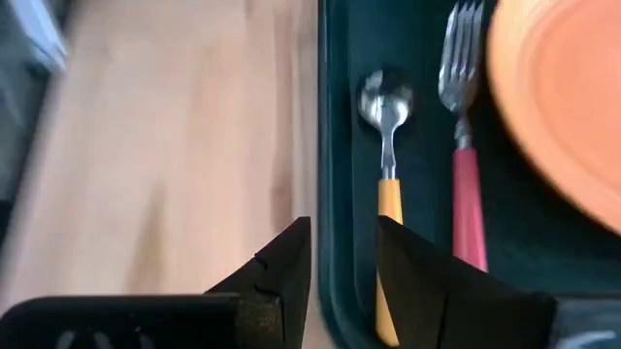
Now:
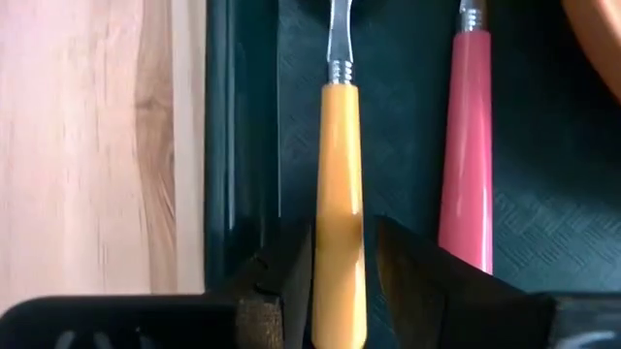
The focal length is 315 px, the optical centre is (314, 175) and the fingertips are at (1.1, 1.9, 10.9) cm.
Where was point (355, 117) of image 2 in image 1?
[398, 200]
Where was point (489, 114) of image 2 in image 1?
[478, 194]
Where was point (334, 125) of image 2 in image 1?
[386, 205]
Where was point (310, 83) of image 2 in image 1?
[371, 182]
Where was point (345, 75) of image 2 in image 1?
[392, 174]
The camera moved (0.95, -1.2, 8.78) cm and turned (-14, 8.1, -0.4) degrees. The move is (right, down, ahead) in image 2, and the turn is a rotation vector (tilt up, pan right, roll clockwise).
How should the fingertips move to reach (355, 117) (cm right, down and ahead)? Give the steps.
Match in image 1: (398, 200)
Lens distortion: small
Corrected for the turn = (398, 200) rotated by (14, -8.1, 0.4) degrees = (352, 123)
Parallax in y = 123 - 117 = 6 px, too small to triangulate
Depth ≈ 10.9 cm
Right of the camera = (x - centre x) · depth / focal length = (355 - 314) · 10.9 / 315 = 1.4 cm
Down from the camera = (y - centre y) · depth / focal length = (117 - 175) · 10.9 / 315 = -2.0 cm
Offset = (right, down, depth) - fingertips = (1.4, -2.0, 10.9) - (1.1, 1.9, 10.9) = (0.3, -3.9, 0.0) cm
Between the fingers? no
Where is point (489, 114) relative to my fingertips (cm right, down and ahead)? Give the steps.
Match in image 1: (478, 194)
Lens distortion: small
Corrected for the turn = (478, 194) rotated by (14, -8.1, 0.4) degrees = (427, 118)
Parallax in x = 427 - 489 = -62 px
Pixels from centre = 427 - 314 = 113 px
Depth = (focal length · move right - pixels from centre · move ahead) / parallax = (315 · 0.95 - 113 · 8.78) / (-62) = (299.25 - 992.14) / (-62) = -692.89 / (-62) = 11.2 cm
Right of the camera = (x - centre x) · depth / focal length = (489 - 314) · 11.2 / 315 = 6.2 cm
Down from the camera = (y - centre y) · depth / focal length = (114 - 175) · 11.2 / 315 = -2.2 cm
Offset = (right, down, depth) - fingertips = (6.2, -2.2, 11.2) - (1.1, 1.9, 10.9) = (5.1, -4.1, 0.3) cm
Between the fingers? no
